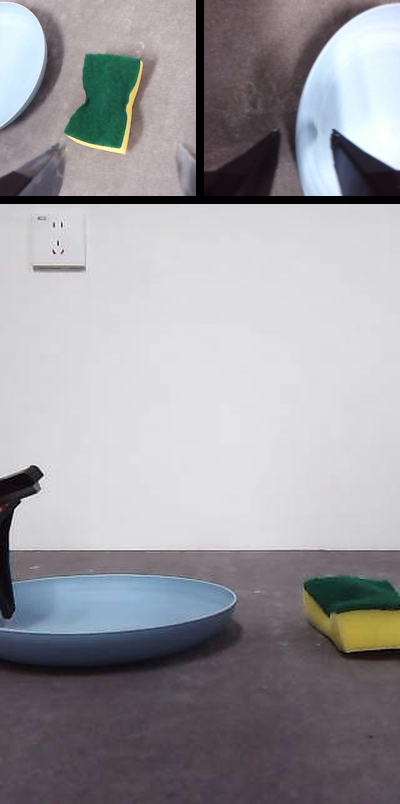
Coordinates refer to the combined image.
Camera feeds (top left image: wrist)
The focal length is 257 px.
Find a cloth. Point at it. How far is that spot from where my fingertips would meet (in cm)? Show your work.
Where the fingertips would meet: pixel (121, 147), depth ≈ 13.4 cm
Cloth: pixel (104, 101), depth ≈ 27.6 cm
Forward = object depth - fingertip depth = 27.6 - 13.4 = 14.2 cm
Right of the fingertips ≈ -1.8 cm
Down from the fingertips ≈ -2.2 cm
Straight-line distance = √(forward² + right² + down²) = √(14.2² + (-1.8)² + (-2.2)²) = 14.5 cm
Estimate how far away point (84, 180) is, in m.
0.29
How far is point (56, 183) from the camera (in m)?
0.11
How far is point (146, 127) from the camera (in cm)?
28.7
